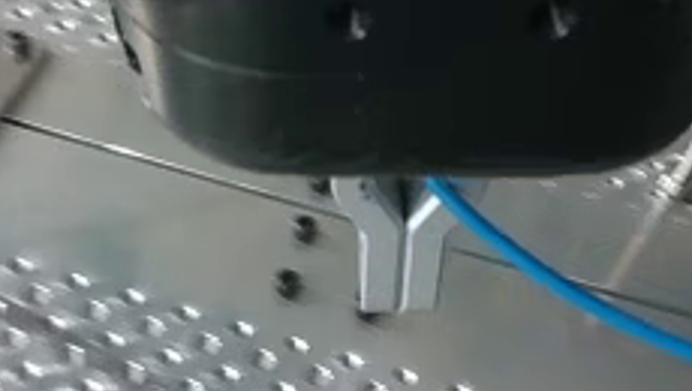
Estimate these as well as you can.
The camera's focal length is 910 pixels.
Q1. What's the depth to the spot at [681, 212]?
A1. Approximately 41.6 cm.

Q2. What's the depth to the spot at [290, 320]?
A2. Approximately 32.7 cm.

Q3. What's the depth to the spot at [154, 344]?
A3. Approximately 30.8 cm.

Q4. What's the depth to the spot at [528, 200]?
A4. Approximately 40.1 cm.

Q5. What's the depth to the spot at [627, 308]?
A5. Approximately 36.5 cm.

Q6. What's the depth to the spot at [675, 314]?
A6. Approximately 37.0 cm.

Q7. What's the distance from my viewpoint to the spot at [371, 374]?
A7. About 31.7 cm from the camera.

